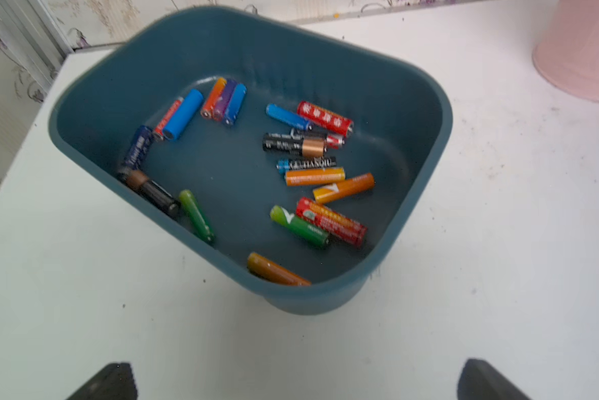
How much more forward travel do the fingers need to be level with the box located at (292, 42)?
21.8 cm
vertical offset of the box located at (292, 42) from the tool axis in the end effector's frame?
6.1 cm up
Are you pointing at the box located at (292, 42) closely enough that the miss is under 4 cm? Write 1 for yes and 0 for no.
0
